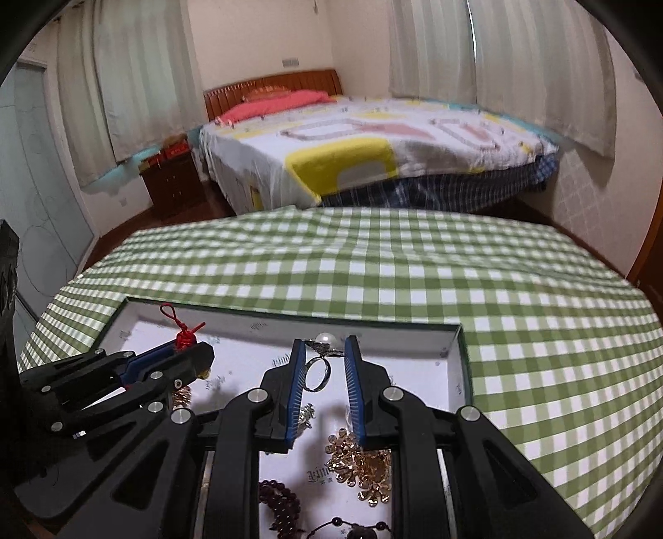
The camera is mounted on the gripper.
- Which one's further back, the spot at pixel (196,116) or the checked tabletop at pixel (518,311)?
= spot at pixel (196,116)
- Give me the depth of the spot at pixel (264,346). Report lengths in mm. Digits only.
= 200
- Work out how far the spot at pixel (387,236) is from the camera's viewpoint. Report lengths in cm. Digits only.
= 32.7
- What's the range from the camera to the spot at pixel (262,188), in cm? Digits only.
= 51.4
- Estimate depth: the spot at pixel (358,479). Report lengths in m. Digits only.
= 0.118
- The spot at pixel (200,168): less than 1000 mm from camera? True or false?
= False
